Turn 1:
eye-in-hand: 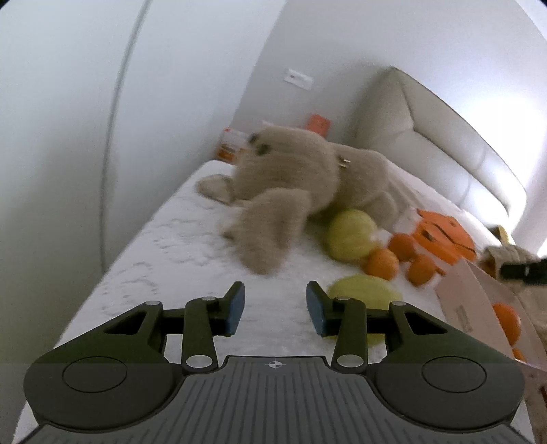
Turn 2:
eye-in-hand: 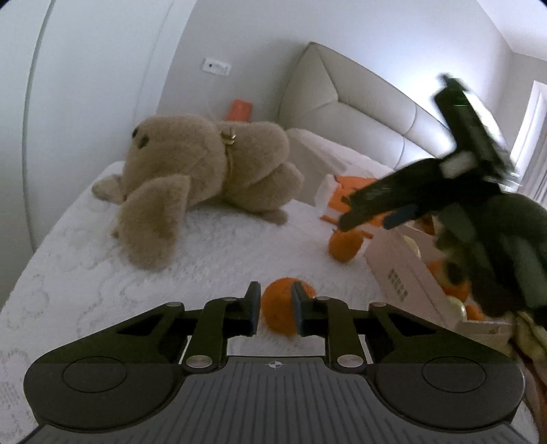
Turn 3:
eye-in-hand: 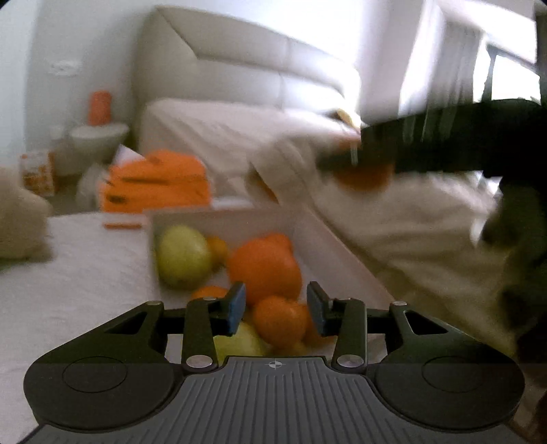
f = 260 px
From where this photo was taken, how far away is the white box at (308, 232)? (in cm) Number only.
32.4
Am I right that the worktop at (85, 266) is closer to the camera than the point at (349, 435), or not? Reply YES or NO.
NO
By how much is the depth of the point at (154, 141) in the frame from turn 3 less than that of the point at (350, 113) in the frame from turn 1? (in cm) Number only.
51.1
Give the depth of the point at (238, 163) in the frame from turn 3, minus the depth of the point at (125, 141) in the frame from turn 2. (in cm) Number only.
-42.4
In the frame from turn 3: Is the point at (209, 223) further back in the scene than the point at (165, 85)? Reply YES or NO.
NO
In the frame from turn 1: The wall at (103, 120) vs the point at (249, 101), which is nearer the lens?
wall at (103, 120)
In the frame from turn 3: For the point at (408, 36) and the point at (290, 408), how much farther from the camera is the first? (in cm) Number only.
167.5
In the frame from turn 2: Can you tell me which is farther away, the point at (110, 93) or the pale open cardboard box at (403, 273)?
point at (110, 93)
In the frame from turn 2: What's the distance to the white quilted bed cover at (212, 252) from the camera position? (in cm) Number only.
24.2
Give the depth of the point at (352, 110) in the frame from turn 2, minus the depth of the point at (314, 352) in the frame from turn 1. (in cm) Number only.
128.1
